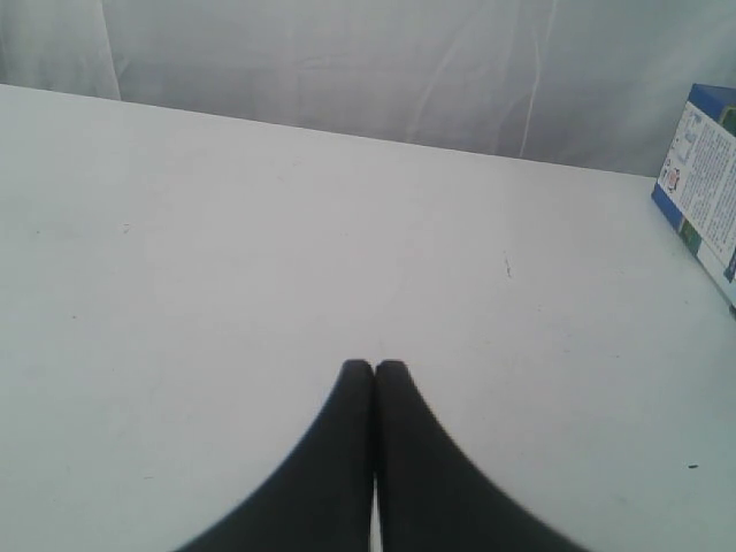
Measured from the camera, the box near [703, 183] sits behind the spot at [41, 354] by 14 centimetres.
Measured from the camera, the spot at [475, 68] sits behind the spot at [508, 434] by 26 centimetres.
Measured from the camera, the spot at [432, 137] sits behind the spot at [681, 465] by 31 centimetres.
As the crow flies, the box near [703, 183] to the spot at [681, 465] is 25 centimetres.
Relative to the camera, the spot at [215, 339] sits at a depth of 36 centimetres.
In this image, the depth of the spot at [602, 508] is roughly 32 centimetres.
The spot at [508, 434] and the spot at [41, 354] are 28 centimetres apart.
